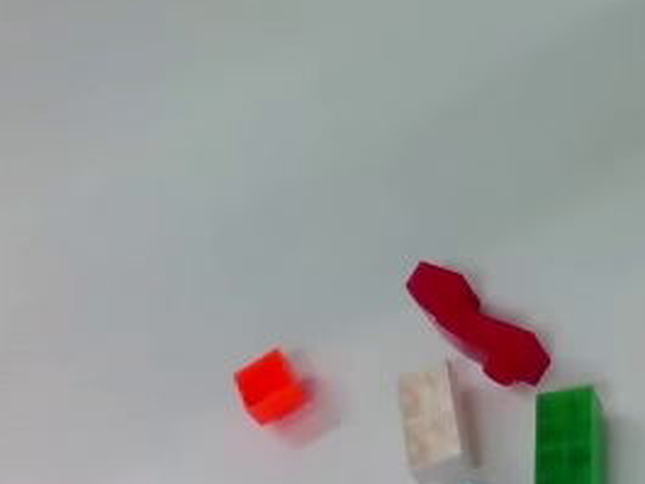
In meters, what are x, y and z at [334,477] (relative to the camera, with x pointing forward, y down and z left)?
(0.412, 0.065, -0.004)

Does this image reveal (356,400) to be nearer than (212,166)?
Yes

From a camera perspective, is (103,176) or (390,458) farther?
(103,176)

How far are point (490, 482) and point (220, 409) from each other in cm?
9.5

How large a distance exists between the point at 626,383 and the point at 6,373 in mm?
212

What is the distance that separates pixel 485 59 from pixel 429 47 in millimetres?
24

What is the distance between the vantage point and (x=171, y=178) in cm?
51.7

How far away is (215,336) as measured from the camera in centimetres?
46.4

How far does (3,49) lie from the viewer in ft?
2.00

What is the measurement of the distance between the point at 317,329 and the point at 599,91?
11.4 cm

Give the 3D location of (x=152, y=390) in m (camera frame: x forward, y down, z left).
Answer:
(0.463, 0.045, 0.051)

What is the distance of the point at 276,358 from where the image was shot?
1.399ft

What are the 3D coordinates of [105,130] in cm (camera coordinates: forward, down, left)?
(55.0, -4.1, 7.9)

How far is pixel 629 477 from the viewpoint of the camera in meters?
0.37

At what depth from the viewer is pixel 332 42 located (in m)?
0.52

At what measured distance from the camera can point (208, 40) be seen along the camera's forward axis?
0.55m

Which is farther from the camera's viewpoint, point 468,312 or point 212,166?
point 212,166

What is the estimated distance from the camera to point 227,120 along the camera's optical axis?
0.52 metres

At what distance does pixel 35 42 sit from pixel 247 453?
0.24 meters

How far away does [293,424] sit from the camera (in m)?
0.43

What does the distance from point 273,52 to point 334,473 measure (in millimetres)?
179
